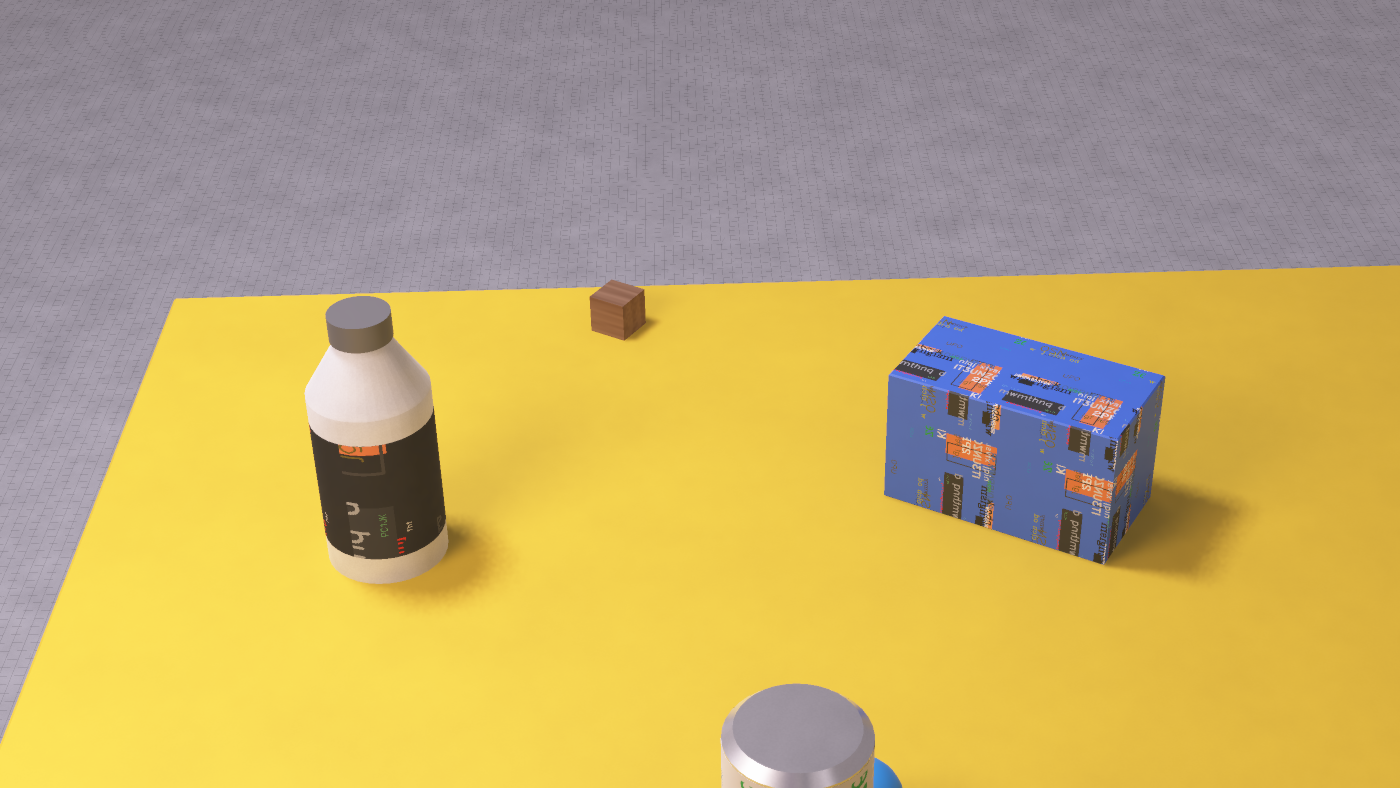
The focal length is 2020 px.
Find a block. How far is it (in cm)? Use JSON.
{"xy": [617, 310], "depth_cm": 115.5}
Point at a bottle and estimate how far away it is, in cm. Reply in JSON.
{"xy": [375, 449], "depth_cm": 93.7}
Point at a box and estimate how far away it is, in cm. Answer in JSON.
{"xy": [1022, 437], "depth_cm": 96.8}
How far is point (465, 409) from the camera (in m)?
1.107
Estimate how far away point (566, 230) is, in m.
2.595
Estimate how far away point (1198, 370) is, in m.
1.125
